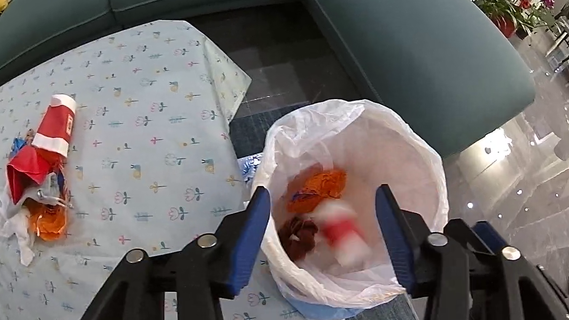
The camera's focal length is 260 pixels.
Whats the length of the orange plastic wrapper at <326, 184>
4.7 inches
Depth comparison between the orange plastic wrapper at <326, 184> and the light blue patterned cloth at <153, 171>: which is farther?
The orange plastic wrapper
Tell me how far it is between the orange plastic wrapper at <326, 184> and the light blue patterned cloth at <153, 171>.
11.4 inches
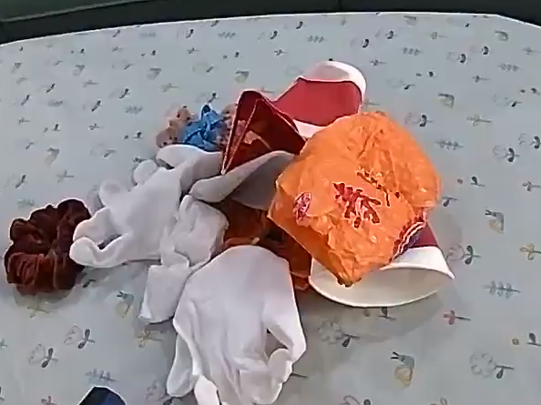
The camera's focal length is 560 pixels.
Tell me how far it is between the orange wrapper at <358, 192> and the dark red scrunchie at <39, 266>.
9.2 inches
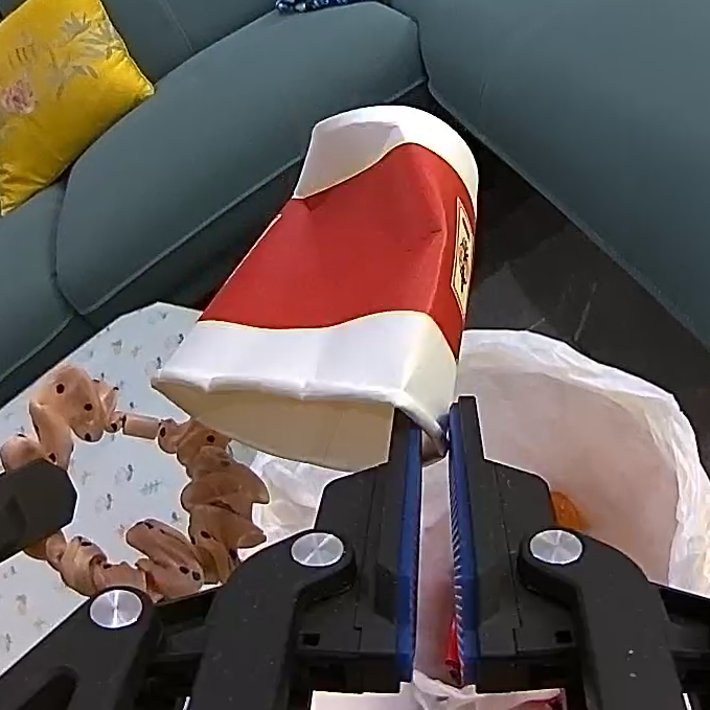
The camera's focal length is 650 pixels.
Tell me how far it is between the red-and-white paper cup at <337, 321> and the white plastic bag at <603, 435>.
10.5 inches
